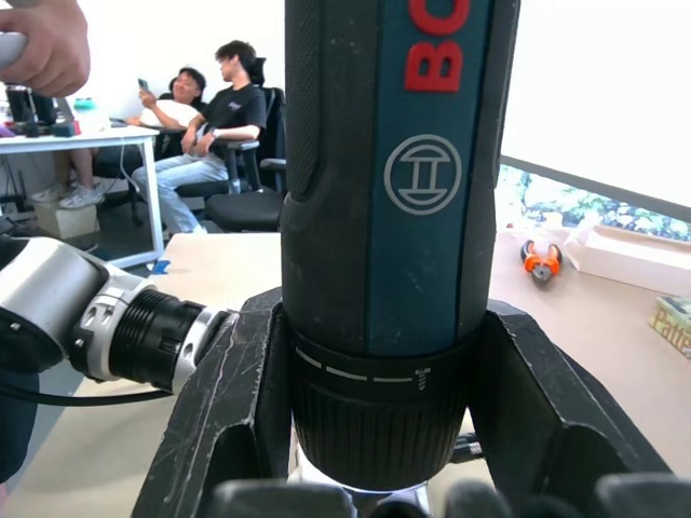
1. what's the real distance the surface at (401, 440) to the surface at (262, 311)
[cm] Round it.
4
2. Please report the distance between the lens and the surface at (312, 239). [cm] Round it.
7
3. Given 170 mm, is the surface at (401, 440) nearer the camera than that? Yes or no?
Yes
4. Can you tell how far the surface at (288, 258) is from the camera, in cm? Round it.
7
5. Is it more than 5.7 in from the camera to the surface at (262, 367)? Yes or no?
No
